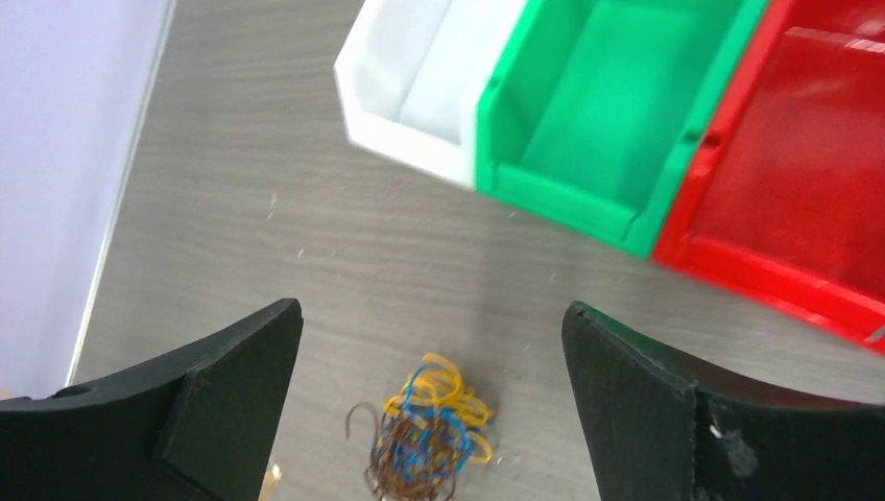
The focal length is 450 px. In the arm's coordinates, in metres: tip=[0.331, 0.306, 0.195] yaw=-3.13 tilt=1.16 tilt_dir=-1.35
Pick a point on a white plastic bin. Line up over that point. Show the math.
White plastic bin: pixel (419, 54)
Where the gripper would land: (543, 339)
Gap right in the picture ≈ -0.085 m
Gap up in the picture ≈ 0.235 m
Picture right, in the arm's axes = (cos(yaw), sin(yaw)) = (cos(-3.13), sin(-3.13)) = (-1.000, -0.012)
Picture up, in the arm's axes = (-sin(yaw), cos(yaw)) = (0.012, -1.000)
Move = gap right × picture right + gap up × picture up = -0.085 × (-1.000, -0.012) + 0.235 × (0.012, -1.000) = (0.088, -0.234) m
Goal = tip + move = (0.331, 0.306) + (0.088, -0.234) = (0.419, 0.072) m
Distance to move = √(0.088² + (-0.234)²) = 0.250 m
Lined up already (within 0.02 m)? 0.250 ≥ 0.02, so no
